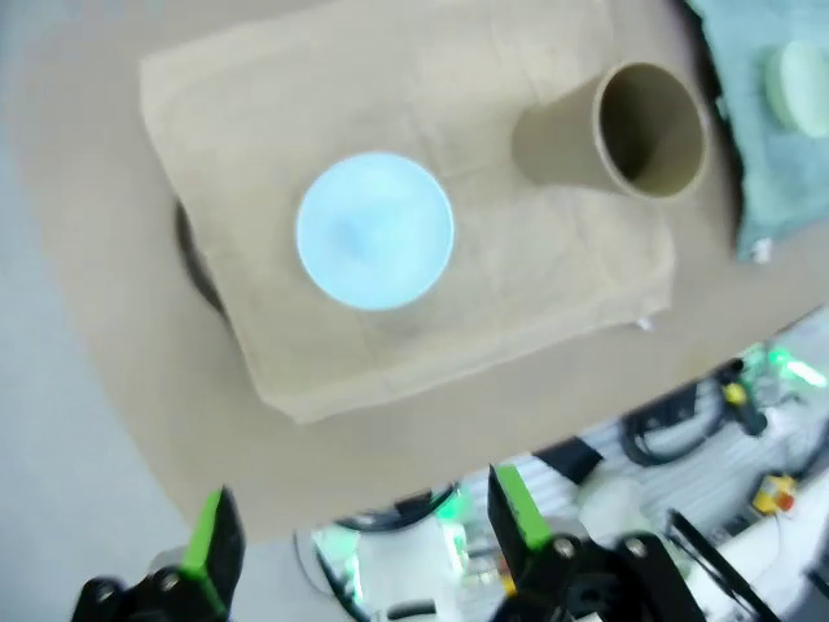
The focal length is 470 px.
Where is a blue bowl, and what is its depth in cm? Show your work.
Pixel: (374, 231)
Edges: (319, 287), (432, 174)
Span in the image = sqrt((432 - 319)^2 + (287 - 174)^2) = 160 px
Physical span: about 11.7 cm
Distance = focal length * physical span / span in the image = 470 * 11.7 / 160 = 34.4 cm
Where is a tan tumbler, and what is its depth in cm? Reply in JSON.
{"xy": [622, 128], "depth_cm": 30.0}
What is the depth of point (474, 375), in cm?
43.9
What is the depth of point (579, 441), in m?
0.641
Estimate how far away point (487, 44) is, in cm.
35.1
